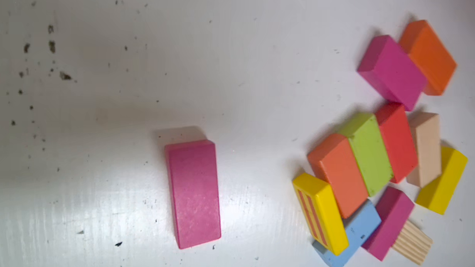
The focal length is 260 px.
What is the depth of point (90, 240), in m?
0.151
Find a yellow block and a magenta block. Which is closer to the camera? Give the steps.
Yellow block: pixel (314, 193), depth ≈ 17.7 cm
Magenta block: pixel (394, 208), depth ≈ 23.1 cm
Depths: 17.7 < 23.1
Closer: yellow block
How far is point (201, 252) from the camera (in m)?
0.181
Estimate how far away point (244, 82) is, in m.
0.167
